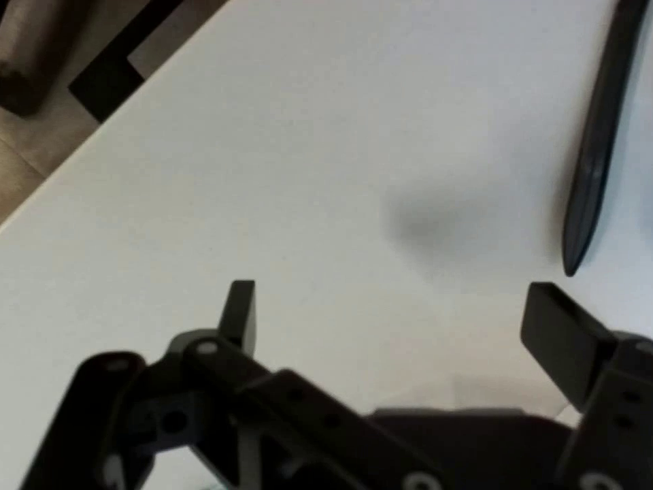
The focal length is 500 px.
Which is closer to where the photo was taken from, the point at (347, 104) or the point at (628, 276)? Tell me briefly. It's the point at (347, 104).
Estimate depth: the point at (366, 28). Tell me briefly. That's 16.8 centimeters.
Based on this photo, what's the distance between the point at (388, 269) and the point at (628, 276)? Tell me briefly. Around 10.9 centimeters.
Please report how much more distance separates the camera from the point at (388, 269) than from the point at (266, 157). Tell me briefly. I'd say 2.9 centimeters.
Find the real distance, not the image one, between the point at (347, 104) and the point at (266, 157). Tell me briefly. Close to 3.5 centimeters.
